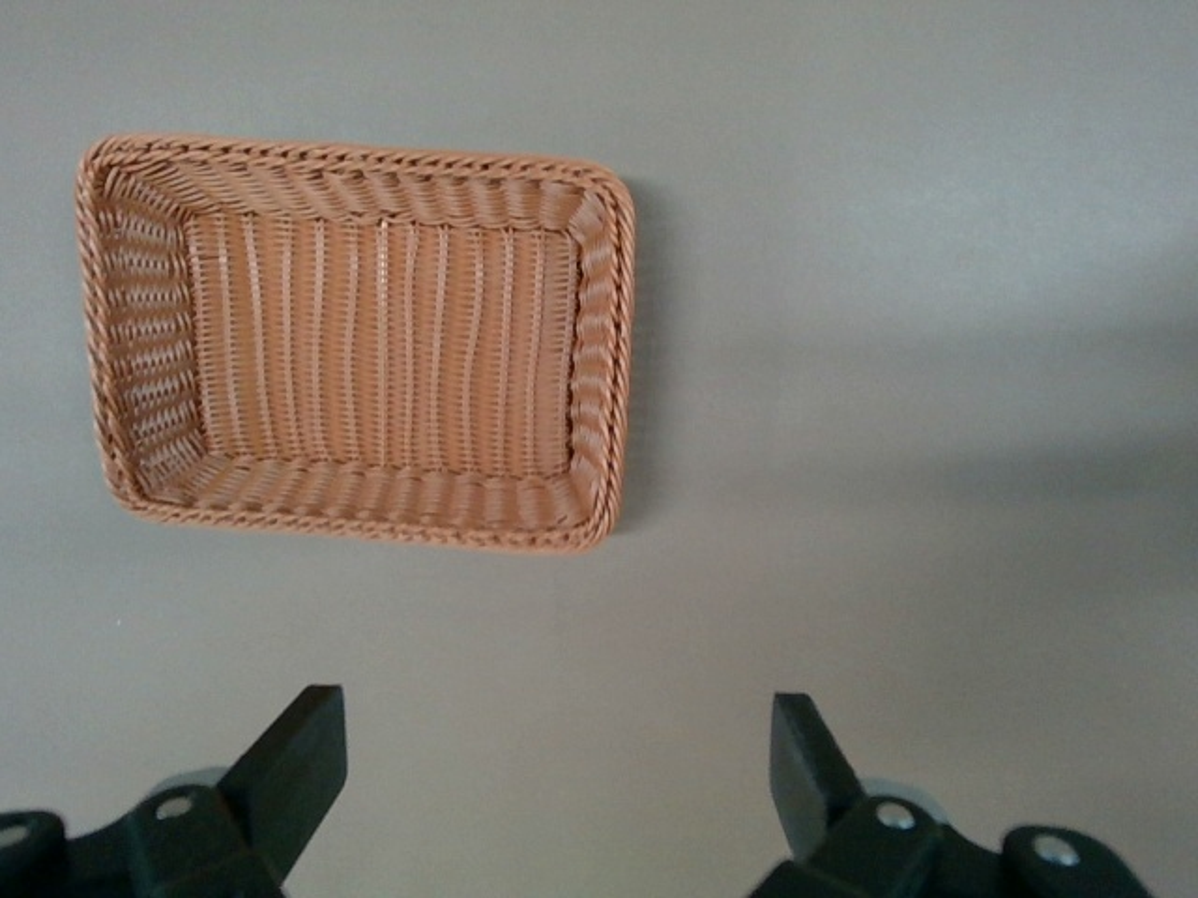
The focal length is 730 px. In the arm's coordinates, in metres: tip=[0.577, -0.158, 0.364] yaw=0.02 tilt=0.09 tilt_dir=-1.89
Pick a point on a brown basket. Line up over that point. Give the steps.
Brown basket: pixel (360, 341)
Spot straight below the gripper: (603, 472)
Offset right in the image ≈ -0.171 m
Offset up in the image ≈ 0.085 m
Image right, in the arm's axes = (cos(yaw), sin(yaw)) = (cos(0.02), sin(0.02)) = (1.000, 0.020)
Image up, in the arm's axes = (-sin(yaw), cos(yaw)) = (-0.020, 1.000)
Move = offset right × image right + offset up × image up = -0.171 × (1.000, 0.020) + 0.085 × (-0.020, 1.000) = (-0.173, 0.082) m
New position = tip + move = (0.577, -0.158) + (-0.173, 0.082) = (0.404, -0.076) m
Distance to move = √((-0.173)² + 0.082²) = 0.191 m
Lined up before the move (within 0.02 m)? 0.191 ≥ 0.02, so no
